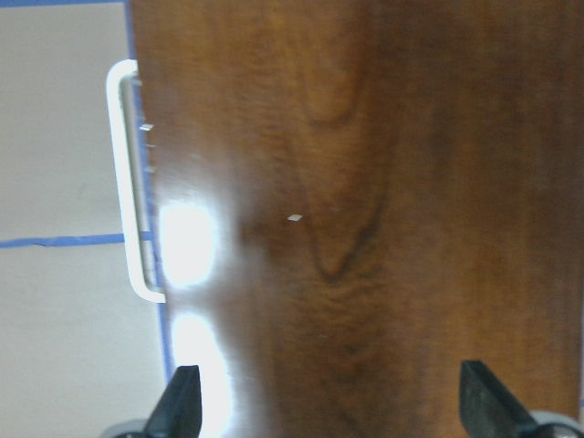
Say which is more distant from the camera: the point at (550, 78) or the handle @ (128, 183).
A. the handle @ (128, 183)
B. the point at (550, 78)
A
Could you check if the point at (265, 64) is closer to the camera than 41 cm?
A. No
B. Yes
B
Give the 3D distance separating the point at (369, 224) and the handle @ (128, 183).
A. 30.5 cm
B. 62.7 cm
A
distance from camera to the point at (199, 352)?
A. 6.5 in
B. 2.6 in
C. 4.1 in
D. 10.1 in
D
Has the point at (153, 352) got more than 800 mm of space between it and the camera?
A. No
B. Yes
A
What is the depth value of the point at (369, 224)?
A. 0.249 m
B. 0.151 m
A
